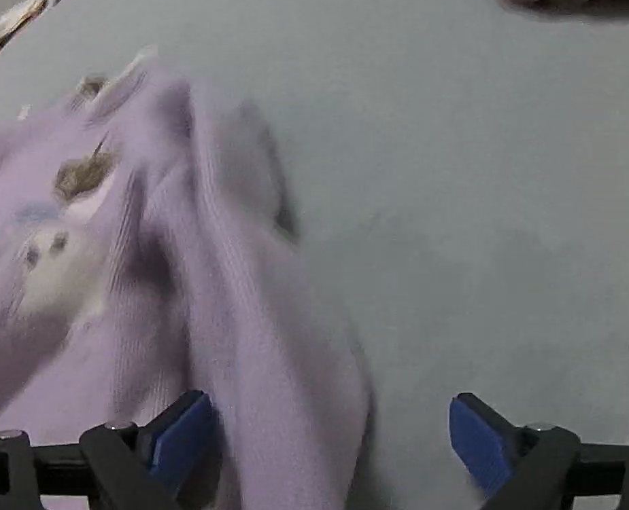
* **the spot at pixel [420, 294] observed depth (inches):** 8.1
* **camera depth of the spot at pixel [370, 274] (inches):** 8.6
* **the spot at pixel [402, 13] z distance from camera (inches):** 15.9
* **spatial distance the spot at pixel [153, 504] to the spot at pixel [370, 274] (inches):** 6.4
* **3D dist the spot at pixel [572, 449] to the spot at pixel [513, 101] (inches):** 9.6
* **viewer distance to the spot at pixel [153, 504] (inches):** 2.6
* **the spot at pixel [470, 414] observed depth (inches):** 4.4
